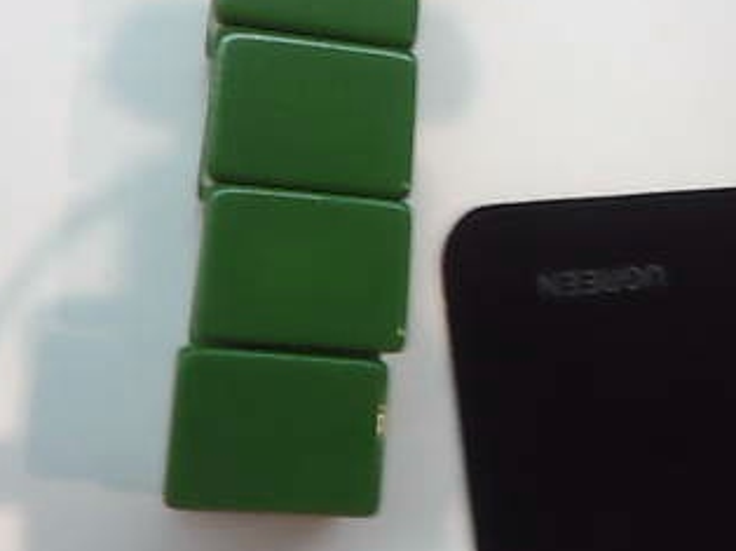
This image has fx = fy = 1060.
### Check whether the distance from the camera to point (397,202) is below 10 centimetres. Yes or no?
no

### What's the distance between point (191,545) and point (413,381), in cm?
Best guess: 6.7 centimetres.

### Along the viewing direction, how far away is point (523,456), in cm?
27.1 centimetres from the camera.

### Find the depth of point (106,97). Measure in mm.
The depth is 265 millimetres.

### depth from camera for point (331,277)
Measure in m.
I'd estimate 0.225 metres.

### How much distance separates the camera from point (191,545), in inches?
Maybe 10.1 inches.

